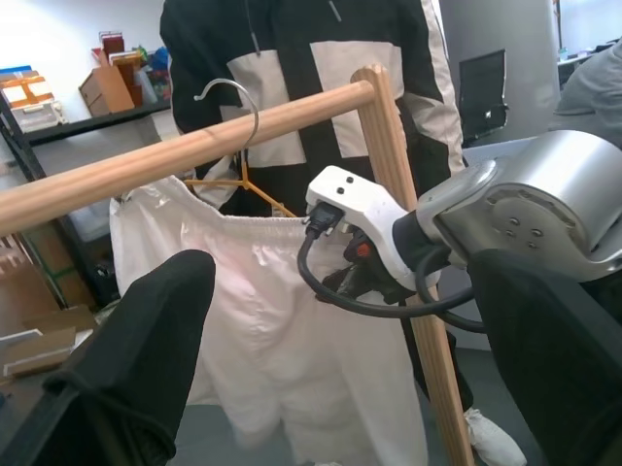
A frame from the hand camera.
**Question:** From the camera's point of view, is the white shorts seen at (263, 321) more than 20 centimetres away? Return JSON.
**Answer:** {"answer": true}

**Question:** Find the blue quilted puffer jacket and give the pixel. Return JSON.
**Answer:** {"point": null}

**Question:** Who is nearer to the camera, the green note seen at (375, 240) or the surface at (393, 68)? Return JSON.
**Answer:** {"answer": null}

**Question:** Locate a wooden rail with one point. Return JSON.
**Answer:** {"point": [147, 160]}

